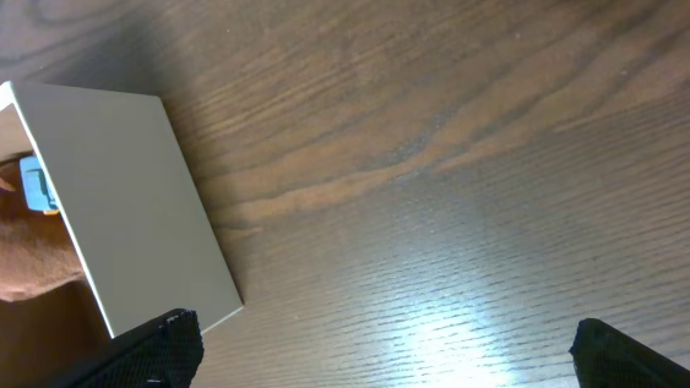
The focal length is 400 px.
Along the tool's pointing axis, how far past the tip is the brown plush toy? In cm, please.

18.5

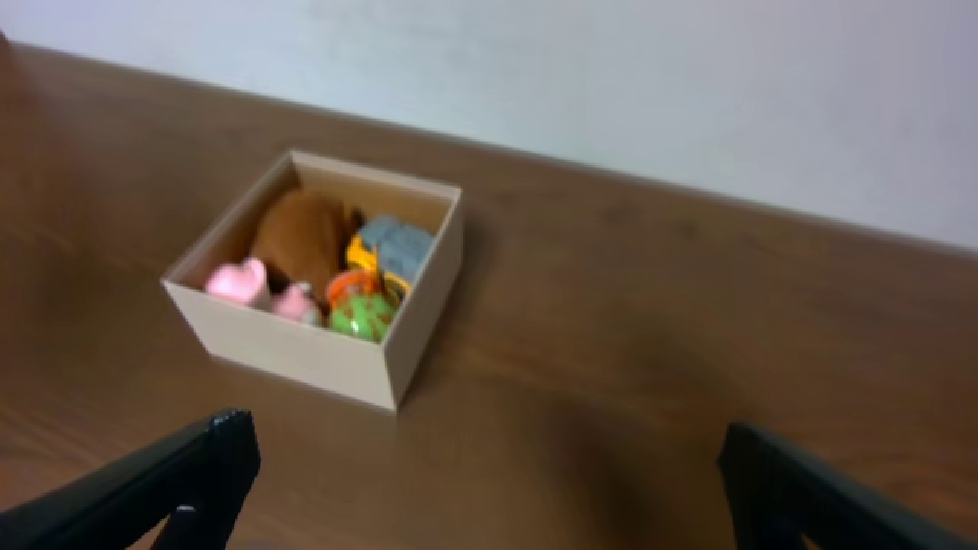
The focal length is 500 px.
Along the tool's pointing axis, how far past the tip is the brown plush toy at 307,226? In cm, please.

36.2

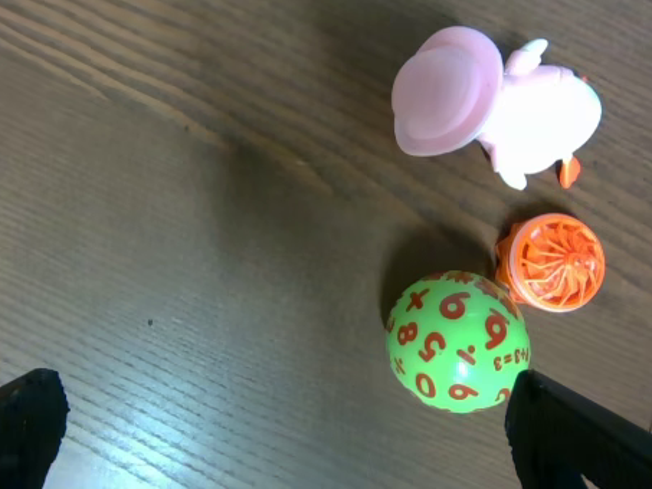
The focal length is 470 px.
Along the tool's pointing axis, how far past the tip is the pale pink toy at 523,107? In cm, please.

16.9

